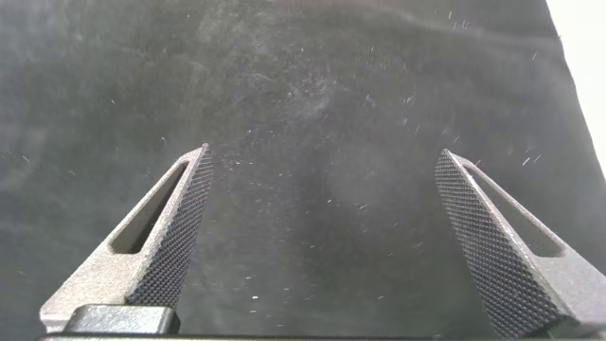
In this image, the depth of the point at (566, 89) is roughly twenty-nine centimetres.
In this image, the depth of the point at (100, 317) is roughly seven centimetres.
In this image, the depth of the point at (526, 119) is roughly twenty-seven centimetres.
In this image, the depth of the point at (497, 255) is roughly nine centimetres.
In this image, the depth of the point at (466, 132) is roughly twenty-five centimetres.
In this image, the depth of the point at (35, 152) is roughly twenty-one centimetres.
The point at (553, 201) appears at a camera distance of twenty-four centimetres.
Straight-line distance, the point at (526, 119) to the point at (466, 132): six centimetres.
